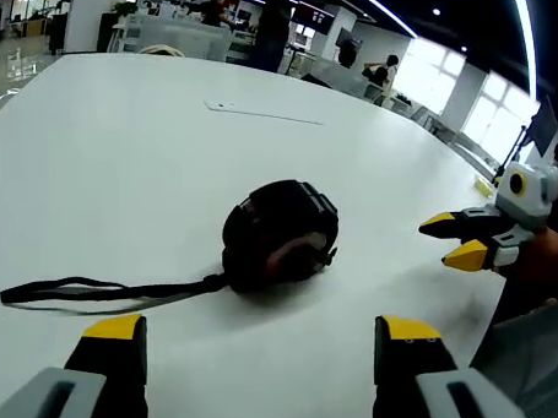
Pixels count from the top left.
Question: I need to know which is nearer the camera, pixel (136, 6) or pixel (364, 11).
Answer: Closer: pixel (136, 6)

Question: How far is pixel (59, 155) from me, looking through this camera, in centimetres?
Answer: 23 cm, roughly.

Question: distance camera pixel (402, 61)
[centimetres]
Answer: 531 cm, roughly.

